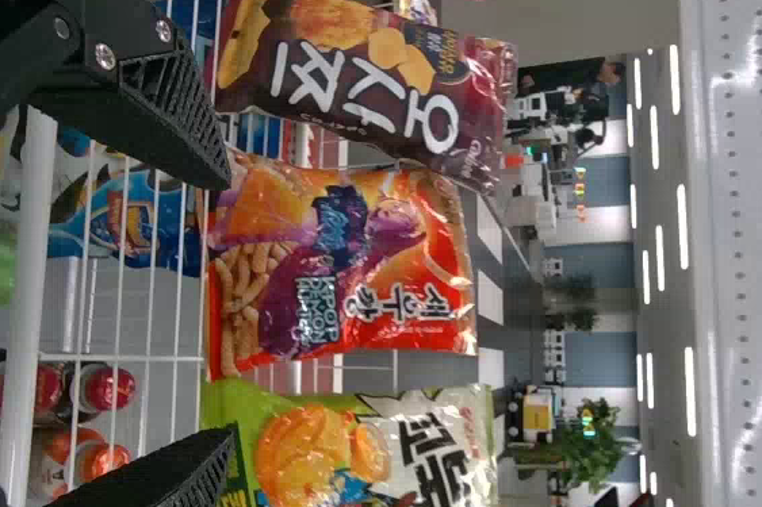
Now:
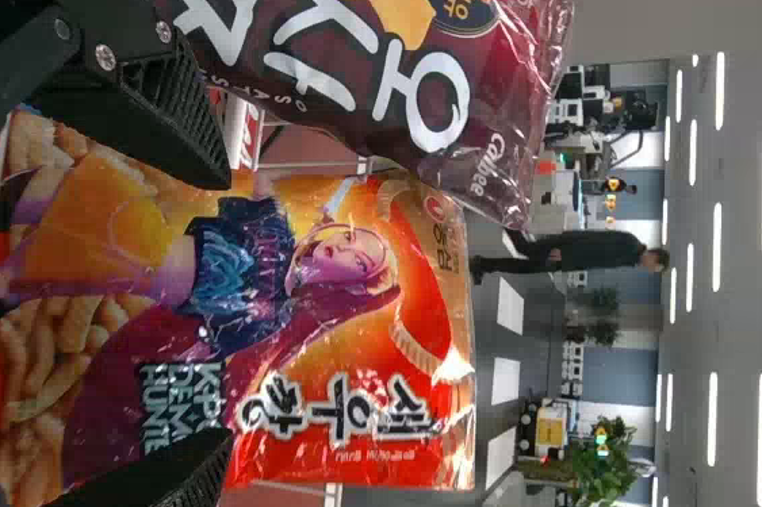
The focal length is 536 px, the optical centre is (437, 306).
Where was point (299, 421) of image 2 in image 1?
[376, 311]
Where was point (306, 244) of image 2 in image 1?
[374, 209]
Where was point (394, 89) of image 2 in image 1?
[415, 119]
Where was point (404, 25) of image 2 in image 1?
[417, 80]
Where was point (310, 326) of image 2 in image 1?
[379, 256]
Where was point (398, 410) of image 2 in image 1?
[431, 303]
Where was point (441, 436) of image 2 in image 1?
[456, 320]
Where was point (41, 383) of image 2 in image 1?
[243, 290]
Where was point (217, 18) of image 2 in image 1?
[318, 87]
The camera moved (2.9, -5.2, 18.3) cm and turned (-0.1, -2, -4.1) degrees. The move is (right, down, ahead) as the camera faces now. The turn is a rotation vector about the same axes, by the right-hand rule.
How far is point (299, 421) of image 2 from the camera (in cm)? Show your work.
Match in image 1: (376, 311)
Lens distortion: small
Corrected for the turn = (376, 311) rotated by (0.1, 2, 4.1) degrees = (395, 306)
Shift in y = 306 - 421 = -115 px
Pixels from centre = 306 - 306 = 0 px
Depth = (focal length × move down - pixels from centre × move ahead) / shift = (536 × (-5.2) - 0 × 18.3) / (-115) = (-2787.2 - 0) / (-115) = -2787.2 / (-115) = 24.2 cm
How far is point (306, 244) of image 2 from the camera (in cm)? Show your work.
Match in image 1: (374, 209)
Lens distortion: small
Corrected for the turn = (374, 209) rotated by (0.1, 2, 4.1) degrees = (400, 205)
Shift in x = 400 - 306 = 94 px
Pixels from centre = 400 - 437 = -37 px
Depth = (focal length × move right - pixels from centre × move ahead) / shift = (536 × 2.9 - (-37) × 18.3) / 94 = (1554.4 - (-677.1)) / 94 = 2231.5 / 94 = 23.7 cm
